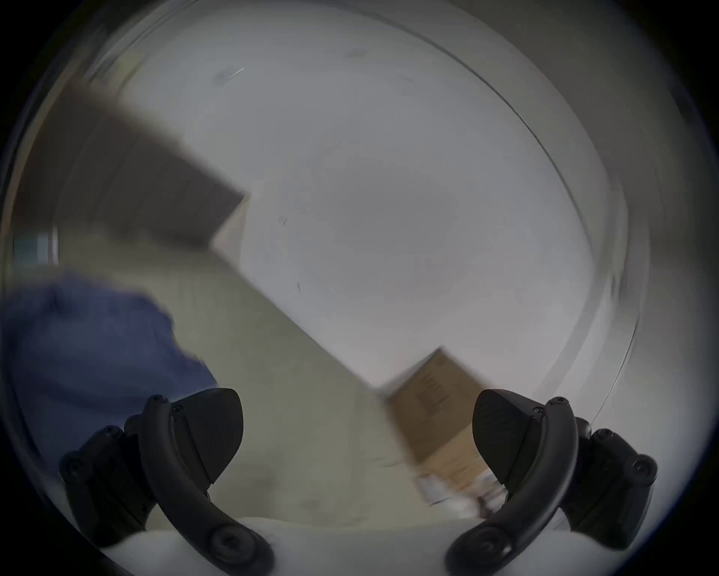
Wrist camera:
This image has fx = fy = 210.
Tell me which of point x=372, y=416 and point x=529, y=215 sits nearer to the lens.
point x=372, y=416
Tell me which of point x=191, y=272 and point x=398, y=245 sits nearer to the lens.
point x=191, y=272
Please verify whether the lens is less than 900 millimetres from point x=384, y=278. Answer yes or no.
No
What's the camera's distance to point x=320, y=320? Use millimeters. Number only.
1183
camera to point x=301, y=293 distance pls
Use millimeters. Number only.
1151
